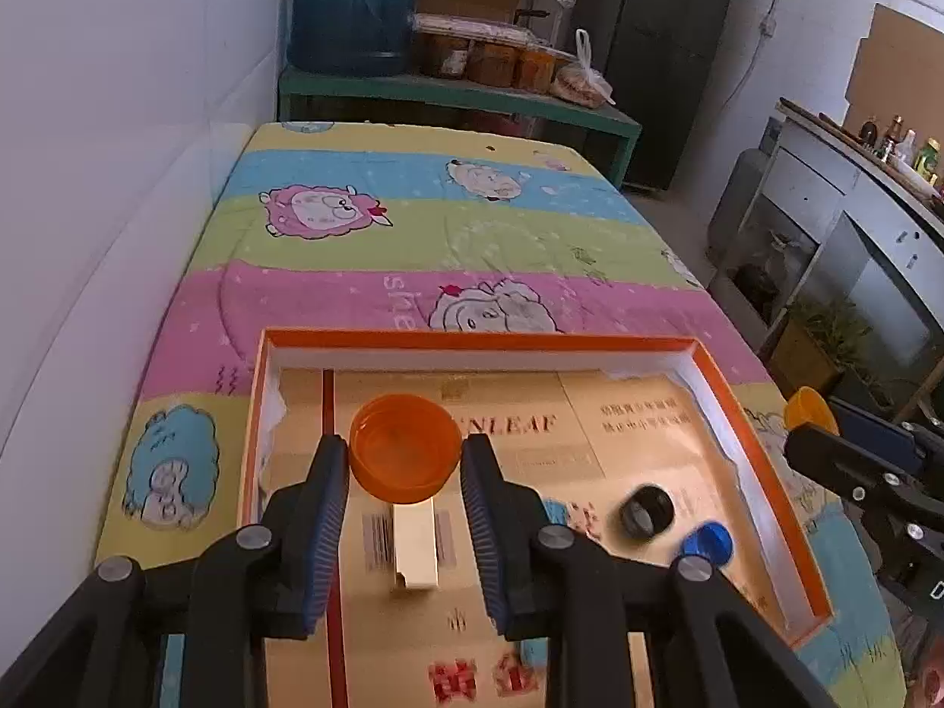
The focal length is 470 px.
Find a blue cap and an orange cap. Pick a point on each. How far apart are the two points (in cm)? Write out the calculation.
Blue cap: at (709, 539), depth ≈ 20.1 cm
Orange cap: at (405, 442), depth ≈ 12.8 cm
Gap across the image ≈ 19.1 cm
Depth gap = 20.1 - 12.8 = 7.3 cm
Total distance = sqrt(gap across the image^2 + depth gap^2) = sqrt(19.1^2 + 7.3^2) = 20.4 cm
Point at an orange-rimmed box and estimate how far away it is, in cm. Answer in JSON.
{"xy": [405, 687], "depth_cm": 15.0}
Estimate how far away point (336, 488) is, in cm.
10.2
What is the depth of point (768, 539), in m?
0.20
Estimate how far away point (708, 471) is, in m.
0.24
